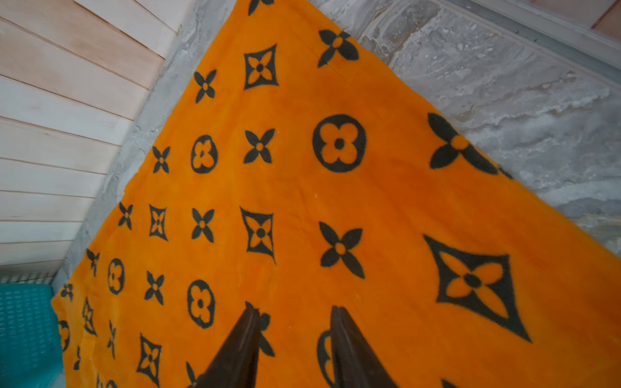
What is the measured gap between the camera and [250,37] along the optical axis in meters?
0.291

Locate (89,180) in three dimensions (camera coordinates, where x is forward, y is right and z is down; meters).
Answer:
(0.446, -0.459, -0.027)

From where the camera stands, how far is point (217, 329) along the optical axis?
28.2 centimetres

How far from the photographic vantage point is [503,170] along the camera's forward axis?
0.576 feet

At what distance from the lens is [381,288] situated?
7.98 inches

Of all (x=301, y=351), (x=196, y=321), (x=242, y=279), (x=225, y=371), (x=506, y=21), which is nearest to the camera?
(x=225, y=371)

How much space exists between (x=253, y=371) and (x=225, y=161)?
0.251 m

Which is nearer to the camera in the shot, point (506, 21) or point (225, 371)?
point (225, 371)

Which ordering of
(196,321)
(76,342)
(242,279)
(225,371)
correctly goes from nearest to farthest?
(225,371) < (242,279) < (196,321) < (76,342)

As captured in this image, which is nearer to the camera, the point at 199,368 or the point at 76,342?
the point at 199,368

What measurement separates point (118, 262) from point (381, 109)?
0.489 metres

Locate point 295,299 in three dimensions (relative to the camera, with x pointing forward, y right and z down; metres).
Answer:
(0.239, -0.016, 0.103)

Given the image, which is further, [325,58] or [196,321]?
[196,321]

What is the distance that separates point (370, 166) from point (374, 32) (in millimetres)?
125

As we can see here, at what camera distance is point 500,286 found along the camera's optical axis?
0.169 m

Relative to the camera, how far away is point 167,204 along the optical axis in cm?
34.5

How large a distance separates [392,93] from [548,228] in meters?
0.145

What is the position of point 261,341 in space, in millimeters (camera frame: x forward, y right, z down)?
(254, -55, 154)

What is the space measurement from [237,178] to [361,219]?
0.163 m

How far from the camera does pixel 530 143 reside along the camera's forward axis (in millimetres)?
171

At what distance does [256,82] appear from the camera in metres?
0.281

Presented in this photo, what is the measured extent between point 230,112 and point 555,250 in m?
0.333

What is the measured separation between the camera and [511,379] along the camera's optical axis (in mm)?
164
